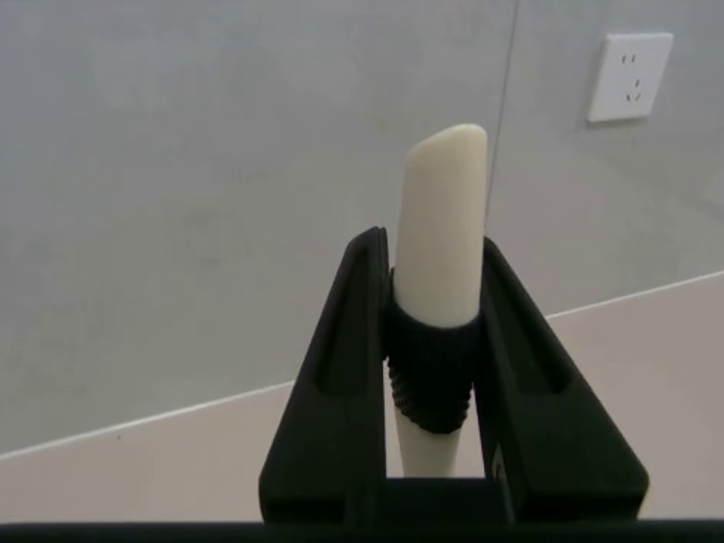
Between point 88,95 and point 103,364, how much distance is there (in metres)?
0.239

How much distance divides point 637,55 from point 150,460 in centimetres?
63.3

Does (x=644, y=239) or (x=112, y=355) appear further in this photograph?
(x=644, y=239)

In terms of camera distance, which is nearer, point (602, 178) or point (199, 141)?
point (199, 141)

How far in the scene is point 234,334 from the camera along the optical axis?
49.2 centimetres

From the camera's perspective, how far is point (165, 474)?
1.558ft

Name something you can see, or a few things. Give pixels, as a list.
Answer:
- white handle [445,196]

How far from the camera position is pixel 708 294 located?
71.3 cm

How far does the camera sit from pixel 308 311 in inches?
20.06

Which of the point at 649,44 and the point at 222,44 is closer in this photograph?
the point at 222,44

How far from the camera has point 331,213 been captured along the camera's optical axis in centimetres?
46.4

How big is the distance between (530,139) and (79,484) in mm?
548

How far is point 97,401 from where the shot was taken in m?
0.478

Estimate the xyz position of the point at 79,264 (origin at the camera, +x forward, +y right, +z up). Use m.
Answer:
(0.411, -0.230, 0.005)

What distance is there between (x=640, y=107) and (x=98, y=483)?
66.8 cm

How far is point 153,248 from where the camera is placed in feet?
1.394

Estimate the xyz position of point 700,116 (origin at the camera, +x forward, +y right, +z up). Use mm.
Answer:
(561, 401, 183)

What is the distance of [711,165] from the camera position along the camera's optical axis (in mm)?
609
